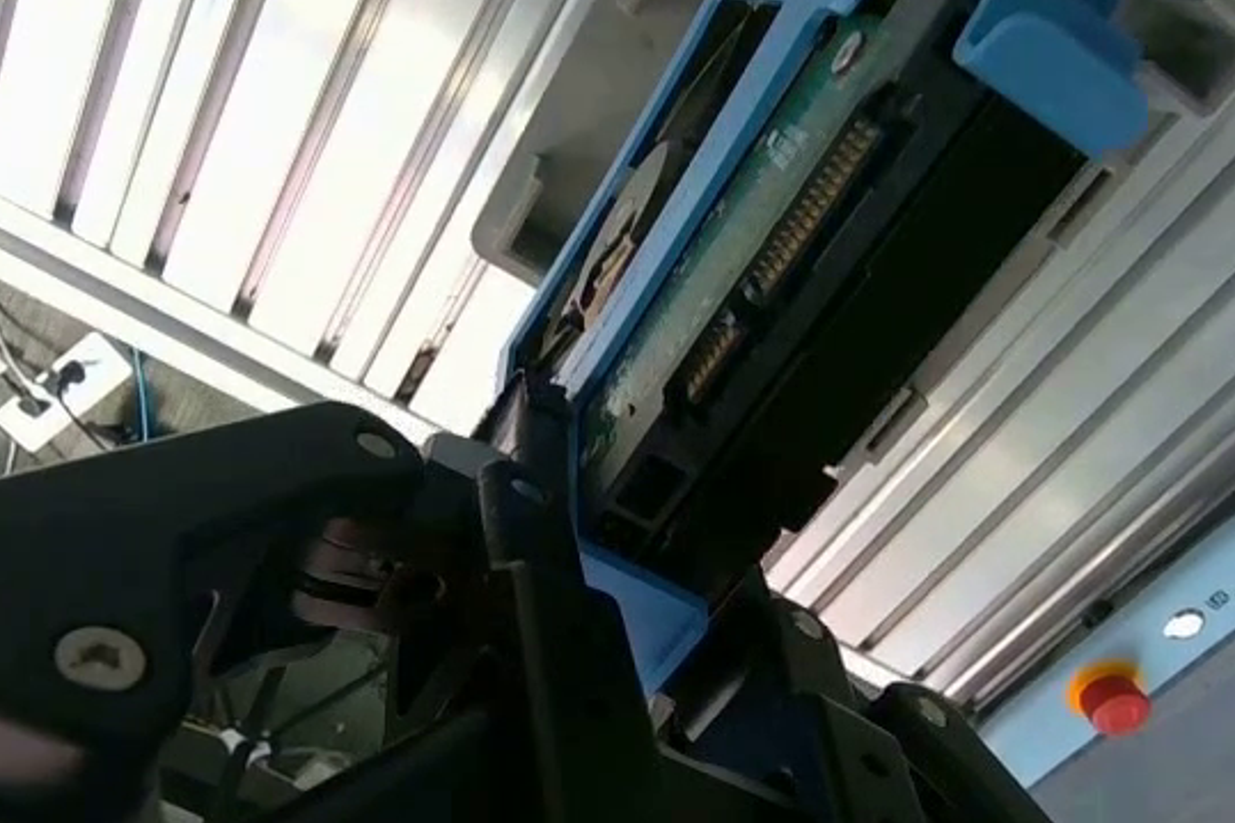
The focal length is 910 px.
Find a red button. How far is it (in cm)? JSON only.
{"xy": [1114, 700], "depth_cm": 44.0}
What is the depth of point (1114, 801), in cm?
50.8
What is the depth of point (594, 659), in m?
0.089
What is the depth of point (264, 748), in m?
1.293
